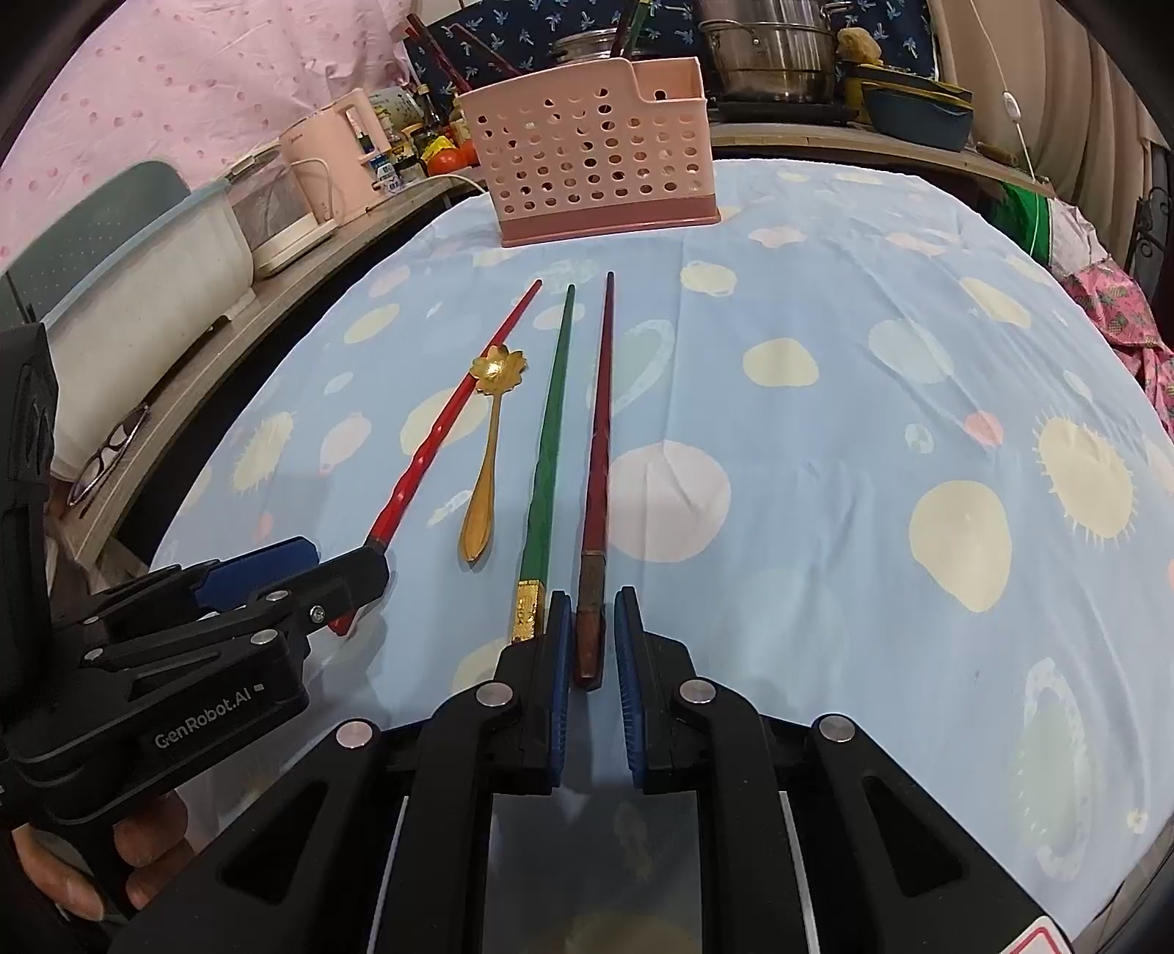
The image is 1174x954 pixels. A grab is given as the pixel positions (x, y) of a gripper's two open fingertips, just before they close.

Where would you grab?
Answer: [[455, 390], [544, 350]]

